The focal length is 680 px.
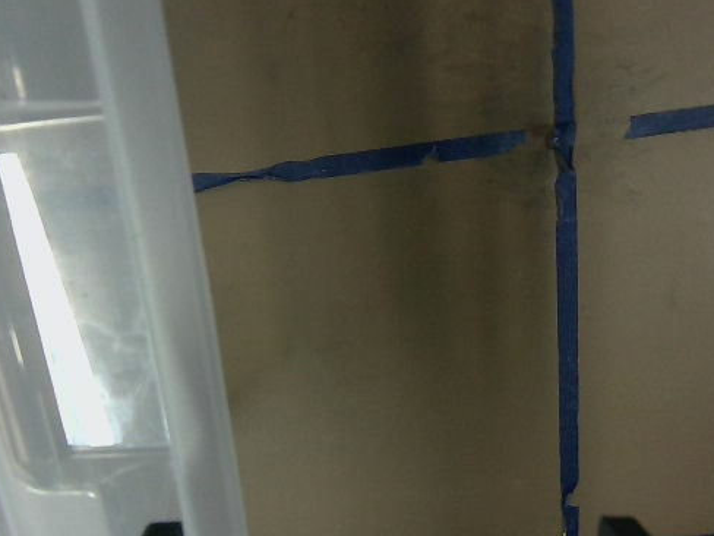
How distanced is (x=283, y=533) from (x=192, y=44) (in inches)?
10.45

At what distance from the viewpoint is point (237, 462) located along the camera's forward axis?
0.366 meters

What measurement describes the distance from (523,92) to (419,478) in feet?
0.683

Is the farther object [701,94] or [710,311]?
[710,311]

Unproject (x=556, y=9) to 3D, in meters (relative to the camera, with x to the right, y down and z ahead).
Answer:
(0.085, -0.110, 0.293)

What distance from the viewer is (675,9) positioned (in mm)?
293

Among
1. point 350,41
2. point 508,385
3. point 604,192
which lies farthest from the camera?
point 508,385

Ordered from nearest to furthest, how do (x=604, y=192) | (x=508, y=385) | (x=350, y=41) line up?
1. (x=350, y=41)
2. (x=604, y=192)
3. (x=508, y=385)

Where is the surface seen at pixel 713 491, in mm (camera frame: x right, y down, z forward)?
(197, 123, 374)

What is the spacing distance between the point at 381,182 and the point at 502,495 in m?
0.189

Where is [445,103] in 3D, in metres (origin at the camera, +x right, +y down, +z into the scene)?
(0.040, -0.074, 0.306)

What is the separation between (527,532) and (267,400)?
0.550ft

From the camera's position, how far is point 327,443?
0.363 metres

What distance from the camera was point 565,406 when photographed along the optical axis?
0.356 m

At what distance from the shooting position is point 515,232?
12.80 inches

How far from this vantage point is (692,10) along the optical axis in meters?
0.294

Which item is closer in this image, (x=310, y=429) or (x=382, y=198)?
(x=382, y=198)

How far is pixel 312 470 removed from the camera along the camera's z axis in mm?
369

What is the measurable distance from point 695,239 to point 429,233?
5.01 inches

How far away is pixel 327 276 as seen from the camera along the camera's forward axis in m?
0.332

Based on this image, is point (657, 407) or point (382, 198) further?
point (657, 407)

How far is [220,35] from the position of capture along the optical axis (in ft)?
0.971

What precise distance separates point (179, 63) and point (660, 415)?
0.298m
